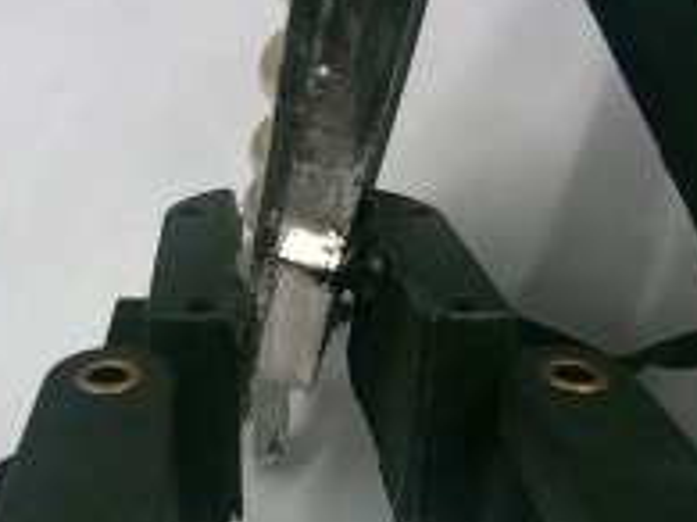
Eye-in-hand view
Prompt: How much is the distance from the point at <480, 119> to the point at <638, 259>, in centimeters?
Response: 6.7

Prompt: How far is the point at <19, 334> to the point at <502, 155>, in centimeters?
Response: 14.2

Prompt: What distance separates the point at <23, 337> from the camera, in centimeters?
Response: 18.8

